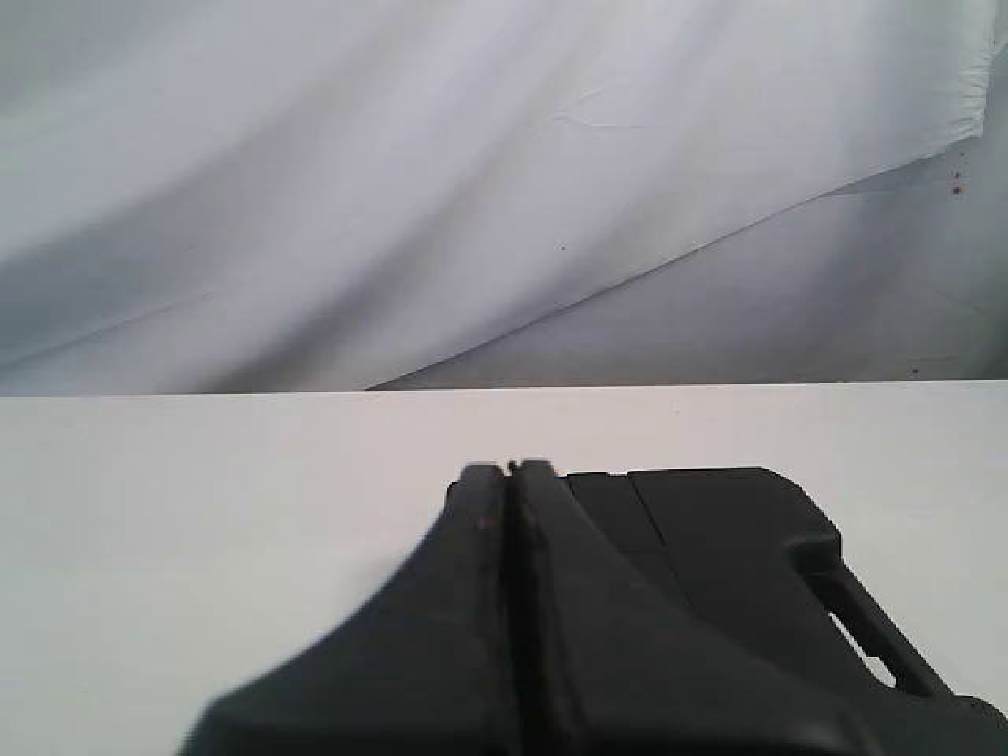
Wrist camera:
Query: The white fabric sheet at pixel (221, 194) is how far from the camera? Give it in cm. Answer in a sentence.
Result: It's about 88.0 cm away.
